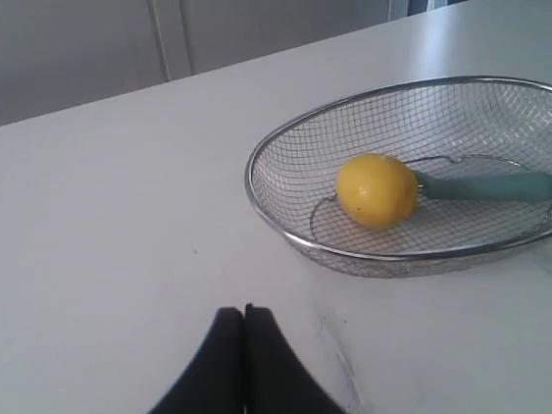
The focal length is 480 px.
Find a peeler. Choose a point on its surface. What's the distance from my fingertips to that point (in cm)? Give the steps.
Where the fingertips would meet: at (243, 342), depth ~ 12.0 cm
Peeler: at (483, 185), depth ~ 39.6 cm
Forward = object depth - fingertip depth = 39.6 - 12.0 = 27.6 cm
Right of the fingertips ~ 19.9 cm
Down from the fingertips ~ -5.4 cm
Distance = sqrt(forward**2 + right**2 + down**2) = sqrt(27.6**2 + 19.9**2 + (-5.4)**2) = 34.5 cm
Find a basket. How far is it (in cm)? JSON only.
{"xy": [263, 157], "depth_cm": 40.5}
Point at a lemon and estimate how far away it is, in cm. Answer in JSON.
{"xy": [376, 191], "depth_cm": 36.1}
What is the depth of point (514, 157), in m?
0.45
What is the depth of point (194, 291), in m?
0.37
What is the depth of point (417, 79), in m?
0.61
